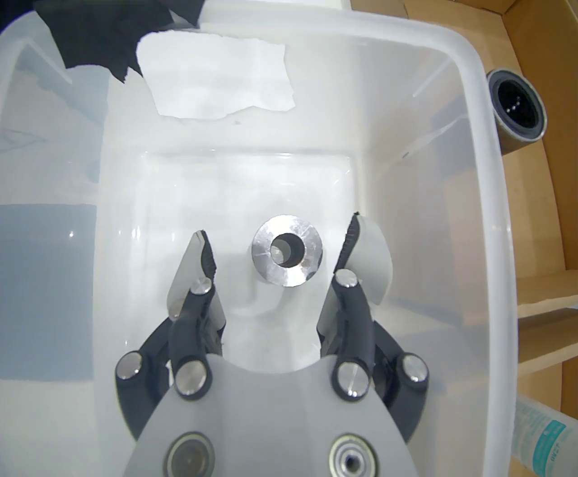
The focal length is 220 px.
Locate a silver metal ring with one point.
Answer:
[287, 250]

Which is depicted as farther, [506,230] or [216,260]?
[216,260]

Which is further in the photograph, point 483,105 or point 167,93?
point 167,93

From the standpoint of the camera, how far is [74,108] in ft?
0.341

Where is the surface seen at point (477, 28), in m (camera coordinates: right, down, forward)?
(0.217, -0.221, 0.206)

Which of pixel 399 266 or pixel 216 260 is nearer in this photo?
pixel 399 266

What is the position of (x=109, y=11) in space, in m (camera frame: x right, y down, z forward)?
(-0.065, -0.081, 0.072)

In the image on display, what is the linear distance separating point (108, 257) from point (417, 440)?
0.728 ft

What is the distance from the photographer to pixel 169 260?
0.515ft

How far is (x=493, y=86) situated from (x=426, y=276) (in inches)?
4.79

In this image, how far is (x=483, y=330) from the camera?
75 millimetres

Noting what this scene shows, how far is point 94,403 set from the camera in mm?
139

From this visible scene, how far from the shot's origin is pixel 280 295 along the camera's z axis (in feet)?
0.527

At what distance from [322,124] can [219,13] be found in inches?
3.34

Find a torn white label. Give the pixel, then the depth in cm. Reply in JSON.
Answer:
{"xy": [216, 77], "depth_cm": 10.3}

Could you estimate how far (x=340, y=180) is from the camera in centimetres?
17.4

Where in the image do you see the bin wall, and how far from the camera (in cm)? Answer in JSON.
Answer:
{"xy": [478, 180], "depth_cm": 7.9}

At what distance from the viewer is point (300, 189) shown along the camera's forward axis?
171 millimetres

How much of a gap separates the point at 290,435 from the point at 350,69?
13.7cm

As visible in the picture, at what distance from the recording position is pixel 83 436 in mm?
135
